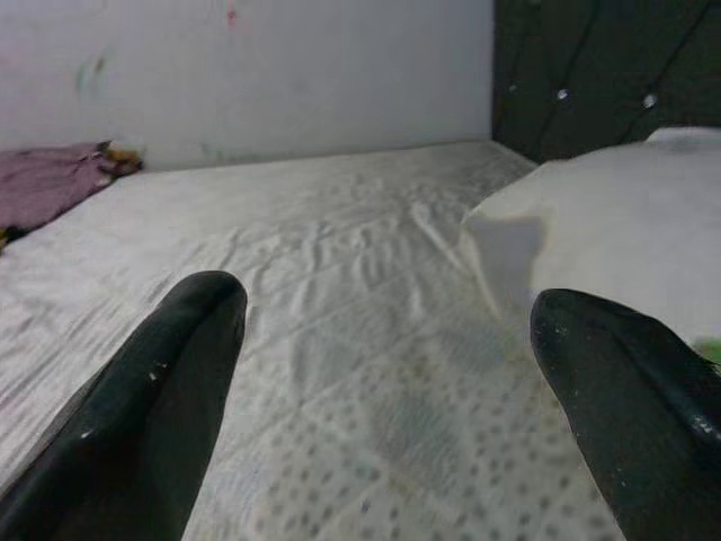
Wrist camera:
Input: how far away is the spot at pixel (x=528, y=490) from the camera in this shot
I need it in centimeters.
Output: 31.2 cm
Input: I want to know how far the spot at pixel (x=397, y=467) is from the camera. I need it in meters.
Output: 0.336 m
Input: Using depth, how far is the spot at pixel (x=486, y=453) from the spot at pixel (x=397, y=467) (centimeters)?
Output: 6.8 cm
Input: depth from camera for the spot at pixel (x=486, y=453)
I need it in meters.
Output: 0.342 m
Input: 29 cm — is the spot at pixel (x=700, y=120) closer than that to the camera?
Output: no
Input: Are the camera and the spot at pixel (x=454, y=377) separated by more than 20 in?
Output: no
